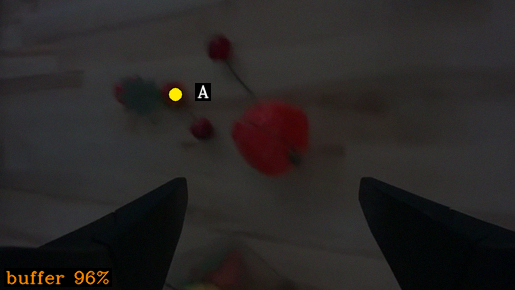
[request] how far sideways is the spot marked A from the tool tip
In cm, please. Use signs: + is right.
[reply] -9.3
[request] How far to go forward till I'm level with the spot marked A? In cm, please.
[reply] 16.8
